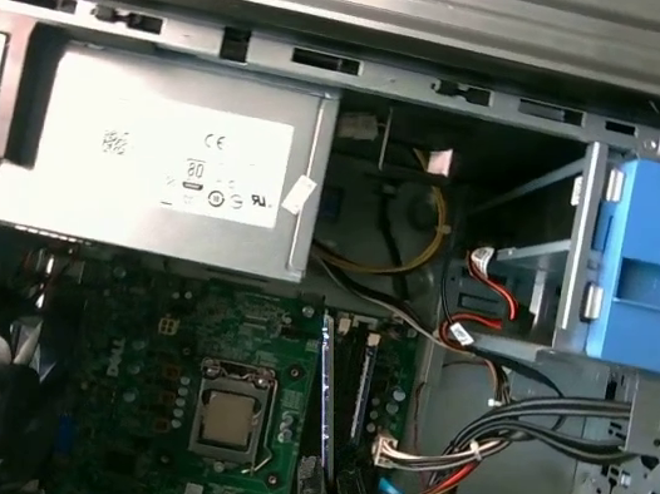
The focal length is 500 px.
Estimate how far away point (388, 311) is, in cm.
34.7
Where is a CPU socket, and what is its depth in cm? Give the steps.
Pixel: (237, 391)
Edge pixels: (225, 460), (240, 365)
Apparent size = √((240 - 225)² + (460 - 365)²) = 96 px
True size ≈ 6.5 cm
Distance = focal length · true size / apparent size = 500 · 6.5 / 96 = 33.9 cm
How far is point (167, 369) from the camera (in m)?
0.33
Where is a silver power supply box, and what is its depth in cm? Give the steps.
Pixel: (176, 158)
Edge pixels: (41, 130), (320, 186)
Apparent size = √((320 - 41)² + (186 - 130)²) = 285 px
True size ≈ 11.4 cm
Distance = focal length · true size / apparent size = 500 · 11.4 / 285 = 20.0 cm
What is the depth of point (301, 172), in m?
0.20
